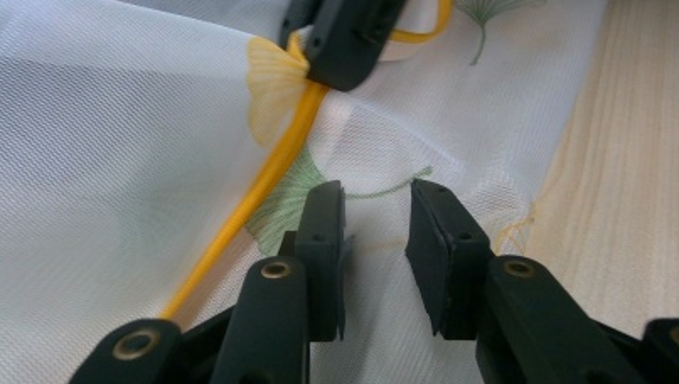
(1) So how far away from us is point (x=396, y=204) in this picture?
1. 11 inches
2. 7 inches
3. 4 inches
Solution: 3. 4 inches
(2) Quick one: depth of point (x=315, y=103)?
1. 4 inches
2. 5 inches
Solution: 2. 5 inches
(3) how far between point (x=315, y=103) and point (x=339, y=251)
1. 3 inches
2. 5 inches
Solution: 1. 3 inches
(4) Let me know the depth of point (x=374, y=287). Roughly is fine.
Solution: 4 inches
